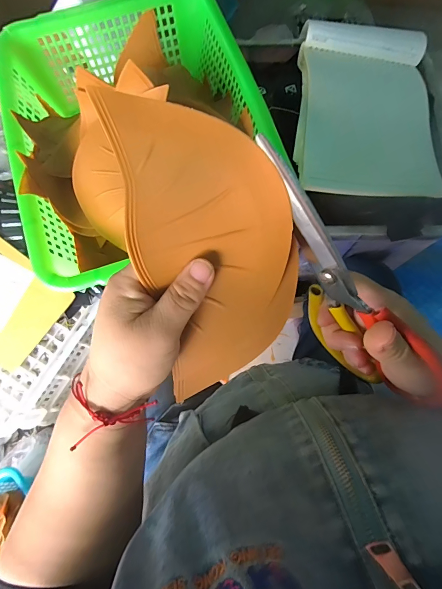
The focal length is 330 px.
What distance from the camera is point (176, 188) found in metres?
0.20

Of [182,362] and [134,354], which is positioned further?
[182,362]

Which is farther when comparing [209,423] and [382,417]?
[209,423]

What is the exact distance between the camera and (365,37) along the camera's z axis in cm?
48.6

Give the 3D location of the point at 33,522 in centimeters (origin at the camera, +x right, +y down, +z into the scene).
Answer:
(-12.7, 15.5, 22.6)

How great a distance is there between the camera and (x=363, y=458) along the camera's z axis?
20.6cm

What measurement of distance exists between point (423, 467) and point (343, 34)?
1.836ft

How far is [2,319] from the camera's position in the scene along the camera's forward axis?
2.167 ft

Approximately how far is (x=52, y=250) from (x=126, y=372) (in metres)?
0.23

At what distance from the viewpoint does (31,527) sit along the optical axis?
22.6 cm

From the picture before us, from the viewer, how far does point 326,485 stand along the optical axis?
197 millimetres

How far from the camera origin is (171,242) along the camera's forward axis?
20.5 cm

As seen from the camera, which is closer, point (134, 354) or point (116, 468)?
point (134, 354)

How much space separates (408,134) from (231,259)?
405mm

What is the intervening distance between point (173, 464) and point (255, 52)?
2.111ft

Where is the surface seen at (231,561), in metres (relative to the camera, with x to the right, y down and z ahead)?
(0.005, 0.135, 0.167)

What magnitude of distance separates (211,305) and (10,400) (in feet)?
1.98

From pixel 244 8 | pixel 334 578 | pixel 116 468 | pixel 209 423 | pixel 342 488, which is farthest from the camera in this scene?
pixel 244 8

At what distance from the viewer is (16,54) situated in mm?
434

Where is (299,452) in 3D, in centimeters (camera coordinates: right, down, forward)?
(5.2, 10.4, 21.9)

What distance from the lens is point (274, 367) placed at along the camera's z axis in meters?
0.42

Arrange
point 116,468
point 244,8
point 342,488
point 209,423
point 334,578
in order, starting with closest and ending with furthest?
point 334,578 → point 342,488 → point 116,468 → point 209,423 → point 244,8

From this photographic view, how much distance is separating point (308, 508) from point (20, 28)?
0.60 m
